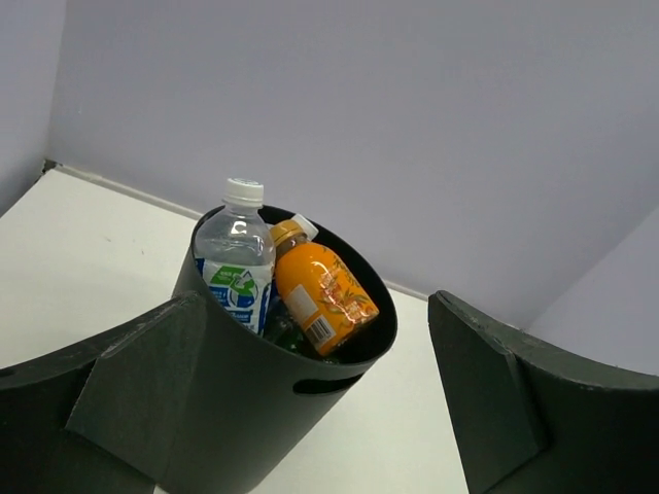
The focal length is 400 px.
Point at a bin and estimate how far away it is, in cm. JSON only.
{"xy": [259, 395], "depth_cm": 29.5}
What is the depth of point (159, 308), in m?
0.12
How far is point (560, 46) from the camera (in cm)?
68.7
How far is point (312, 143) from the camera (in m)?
0.74
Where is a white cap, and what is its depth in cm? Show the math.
Position in the image: (241, 192)
Opposite edges: (225, 189), (263, 196)
Size in pixels = sqrt((263 - 225)^2 + (196 - 189)^2) = 39 px
Physical size: about 3.0 cm
Distance = focal length * physical size / size in pixels = 400 * 3.0 / 39 = 30.8 cm
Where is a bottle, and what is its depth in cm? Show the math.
Position in the image: (234, 247)
Opposite edges: (195, 256), (274, 256)
Size in pixels = 274 - 195 = 79 px
Physical size: about 6.1 cm
Distance = focal length * physical size / size in pixels = 400 * 6.1 / 79 = 30.9 cm
